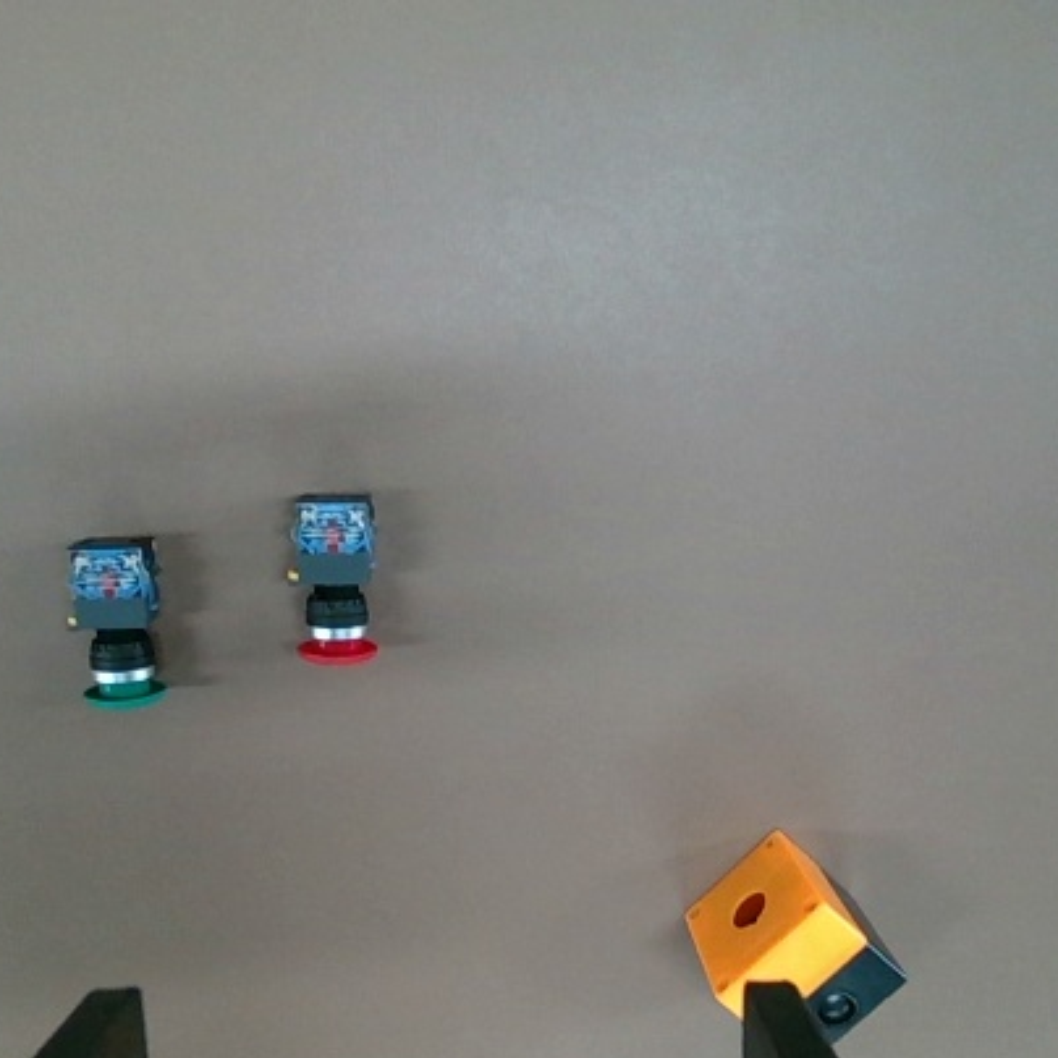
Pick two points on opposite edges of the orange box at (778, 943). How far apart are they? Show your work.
Actual size ≈ 9.6 cm
Endpoints: (722, 878), (851, 1026)
Size in pixels = √((851 - 722)² + (1026 - 878)²) = 196 px
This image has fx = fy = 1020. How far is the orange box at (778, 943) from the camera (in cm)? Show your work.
Depth = focal length · actual size / size in pixels = 1020 · 9.6 / 196 = 50.0 cm
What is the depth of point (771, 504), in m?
0.496
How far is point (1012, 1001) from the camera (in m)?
0.592
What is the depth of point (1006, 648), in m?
0.526
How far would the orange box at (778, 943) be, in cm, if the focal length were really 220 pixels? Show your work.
Depth = focal length · actual size / size in pixels = 220 · 9.6 / 196 = 10.8 cm
